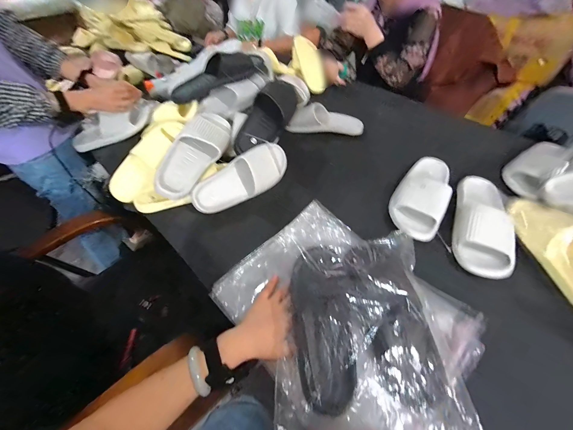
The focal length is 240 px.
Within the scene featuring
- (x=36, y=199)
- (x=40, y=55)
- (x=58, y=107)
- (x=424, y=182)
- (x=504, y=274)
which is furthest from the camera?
(x=36, y=199)

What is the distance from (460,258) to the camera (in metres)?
0.505

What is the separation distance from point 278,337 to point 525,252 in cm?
52.1

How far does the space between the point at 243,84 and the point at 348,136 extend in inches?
14.36

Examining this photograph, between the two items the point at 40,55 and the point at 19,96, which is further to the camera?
the point at 40,55

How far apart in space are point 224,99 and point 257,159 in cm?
26.6

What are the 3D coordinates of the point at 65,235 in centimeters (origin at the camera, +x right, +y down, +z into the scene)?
(-69.9, 6.3, 76.5)

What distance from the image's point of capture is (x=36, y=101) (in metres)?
0.624

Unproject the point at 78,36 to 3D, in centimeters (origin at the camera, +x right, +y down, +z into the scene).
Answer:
(-127.9, -110.3, 148.9)

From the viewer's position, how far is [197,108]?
68.4 cm

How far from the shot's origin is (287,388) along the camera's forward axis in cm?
36.3

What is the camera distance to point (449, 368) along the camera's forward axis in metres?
0.388

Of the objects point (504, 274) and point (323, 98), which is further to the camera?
point (323, 98)

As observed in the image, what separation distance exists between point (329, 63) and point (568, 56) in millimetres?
1849

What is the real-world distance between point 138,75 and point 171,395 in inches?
57.46

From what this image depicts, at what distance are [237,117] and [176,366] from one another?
1.913 ft

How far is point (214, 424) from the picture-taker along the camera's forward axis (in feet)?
1.564

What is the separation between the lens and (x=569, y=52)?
1603mm

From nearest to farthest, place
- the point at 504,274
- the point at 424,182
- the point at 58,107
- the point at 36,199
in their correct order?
1. the point at 504,274
2. the point at 424,182
3. the point at 58,107
4. the point at 36,199

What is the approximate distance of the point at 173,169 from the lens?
56.2cm

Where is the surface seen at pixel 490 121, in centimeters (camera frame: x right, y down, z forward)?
(146.4, -67.5, 173.3)

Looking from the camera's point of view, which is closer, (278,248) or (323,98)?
(278,248)

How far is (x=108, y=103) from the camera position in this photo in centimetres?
74.2
